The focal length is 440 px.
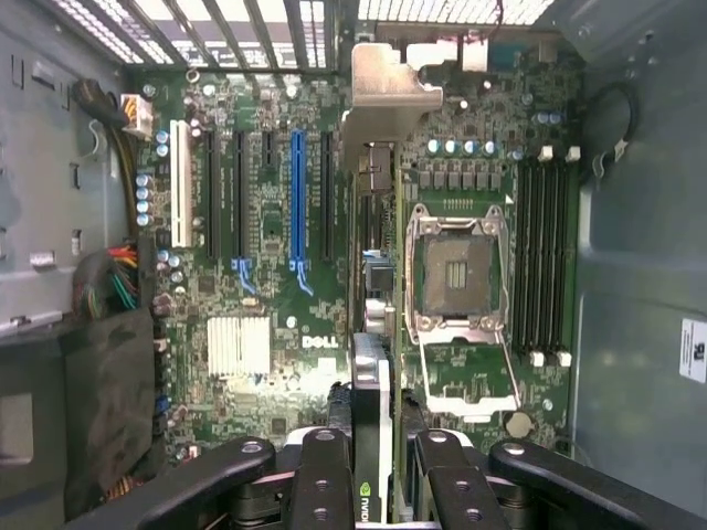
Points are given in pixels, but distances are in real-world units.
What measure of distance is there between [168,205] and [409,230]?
0.569 ft

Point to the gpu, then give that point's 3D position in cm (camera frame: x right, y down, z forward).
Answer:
(372, 377), at (0.6, 3.3, 13.4)

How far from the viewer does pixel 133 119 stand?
279 millimetres

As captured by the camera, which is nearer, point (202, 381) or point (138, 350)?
point (138, 350)

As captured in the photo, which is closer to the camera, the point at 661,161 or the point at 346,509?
the point at 346,509

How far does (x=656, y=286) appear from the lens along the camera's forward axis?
24.4 centimetres

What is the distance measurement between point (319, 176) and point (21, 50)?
0.576 ft

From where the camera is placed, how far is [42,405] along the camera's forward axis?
0.193m

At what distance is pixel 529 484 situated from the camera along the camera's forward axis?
92 millimetres

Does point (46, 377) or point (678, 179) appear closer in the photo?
point (46, 377)

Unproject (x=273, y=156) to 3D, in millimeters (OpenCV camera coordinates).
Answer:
(-55, -79, 302)

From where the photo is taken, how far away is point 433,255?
0.318 m

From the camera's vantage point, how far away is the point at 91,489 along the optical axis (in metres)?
0.226

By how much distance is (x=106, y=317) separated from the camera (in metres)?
0.243

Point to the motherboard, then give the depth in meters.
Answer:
[266,221], 0.313 meters

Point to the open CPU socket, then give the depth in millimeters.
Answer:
(458, 277), 321 millimeters

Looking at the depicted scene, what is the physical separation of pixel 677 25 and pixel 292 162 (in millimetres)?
227

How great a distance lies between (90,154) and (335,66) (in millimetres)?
168

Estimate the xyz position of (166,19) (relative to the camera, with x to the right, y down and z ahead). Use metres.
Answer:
(-0.102, -0.137, 0.235)

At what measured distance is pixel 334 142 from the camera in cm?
31.0
